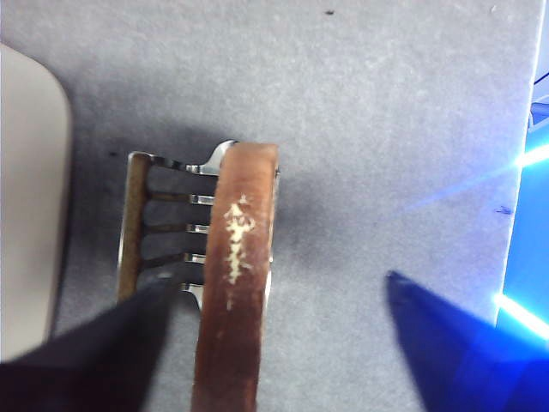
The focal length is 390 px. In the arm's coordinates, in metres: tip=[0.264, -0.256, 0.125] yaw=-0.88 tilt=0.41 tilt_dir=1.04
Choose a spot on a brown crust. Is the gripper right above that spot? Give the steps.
Brown crust: pixel (236, 275)
Spot straight below the gripper: (280, 285)
Error right in the image ~ -0.008 m
Error up in the image ~ 0.007 m
Image right, in the arm's axes = (cos(yaw), sin(yaw)) = (cos(-0.88), sin(-0.88)) = (0.637, -0.771)
Image up, in the arm's axes = (-sin(yaw), cos(yaw)) = (0.771, 0.637)
Move = error right * image right + error up * image up = -0.008 * (0.637, -0.771) + 0.007 * (0.771, 0.637) = (0.000, 0.011) m
Goal = tip + move = (0.264, -0.256) + (0.000, 0.011) = (0.264, -0.245) m
Distance to move = sqrt(0.000**2 + 0.011**2) = 0.011 m
Lined up (within 0.02 m)? 0.011 < 0.02, so yes
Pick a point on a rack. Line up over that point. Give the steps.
Rack: pixel (132, 220)
Spot straight below the gripper: (280, 285)
Error right in the image ~ -0.101 m
Error up in the image ~ 0.022 m
Image right, in the arm's axes = (cos(yaw), sin(yaw)) = (cos(-0.88), sin(-0.88)) = (0.637, -0.771)
Image up, in the arm's axes = (-sin(yaw), cos(yaw)) = (0.771, 0.637)
Move = error right * image right + error up * image up = -0.101 * (0.637, -0.771) + 0.022 * (0.771, 0.637) = (-0.047, 0.092) m
Goal = tip + move = (0.264, -0.256) + (-0.047, 0.092) = (0.217, -0.164) m
Distance to move = sqrt((-0.047)**2 + 0.092**2) = 0.103 m
Lined up to begin with (within 0.02 m)? 0.103 >= 0.02, so no
